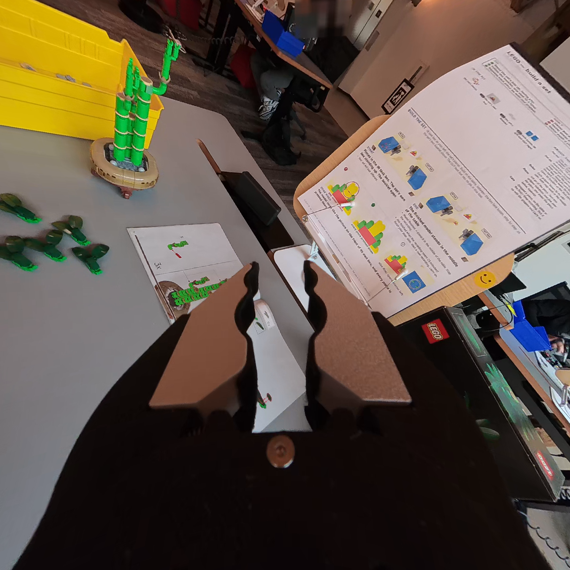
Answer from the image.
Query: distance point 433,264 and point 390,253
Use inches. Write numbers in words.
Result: three inches
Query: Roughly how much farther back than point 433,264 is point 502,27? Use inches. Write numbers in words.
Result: one hundred sixty-three inches
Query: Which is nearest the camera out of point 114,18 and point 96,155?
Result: point 96,155
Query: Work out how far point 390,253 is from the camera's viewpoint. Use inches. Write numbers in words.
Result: sixteen inches
